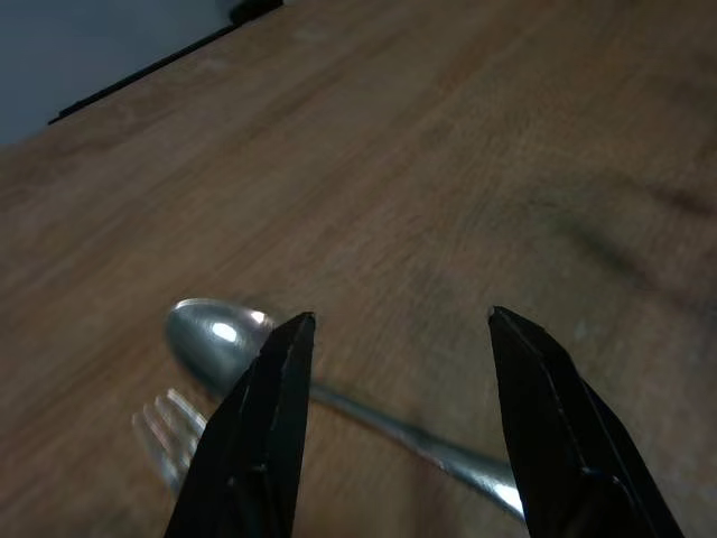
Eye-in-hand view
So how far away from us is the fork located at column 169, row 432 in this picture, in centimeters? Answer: I'd say 18.9 centimeters.
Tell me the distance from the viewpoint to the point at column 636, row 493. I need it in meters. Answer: About 0.061 meters from the camera.
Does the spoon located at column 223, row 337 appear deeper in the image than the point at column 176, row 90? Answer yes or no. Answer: No
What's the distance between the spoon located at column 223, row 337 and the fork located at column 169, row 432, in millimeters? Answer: approx 43 millimeters
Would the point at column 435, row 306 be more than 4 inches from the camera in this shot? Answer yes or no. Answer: Yes
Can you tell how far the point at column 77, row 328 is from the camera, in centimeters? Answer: Estimated at 22.9 centimeters.
